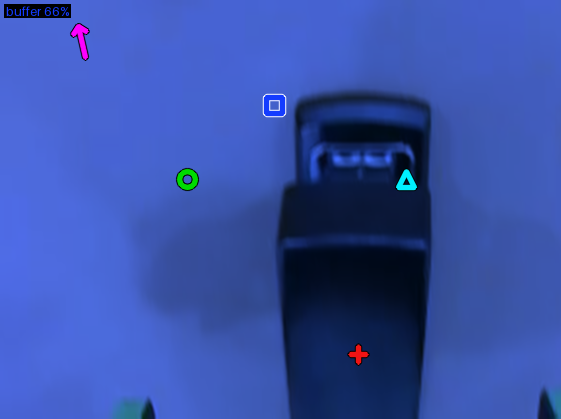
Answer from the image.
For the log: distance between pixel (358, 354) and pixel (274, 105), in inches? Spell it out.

Three inches

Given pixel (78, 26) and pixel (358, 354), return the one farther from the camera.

Pixel (78, 26)

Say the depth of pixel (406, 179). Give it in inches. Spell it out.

Seven inches

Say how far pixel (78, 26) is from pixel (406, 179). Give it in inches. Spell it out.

Four inches

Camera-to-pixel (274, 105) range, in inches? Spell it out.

Seven inches

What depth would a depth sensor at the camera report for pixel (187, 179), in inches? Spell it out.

Seven inches

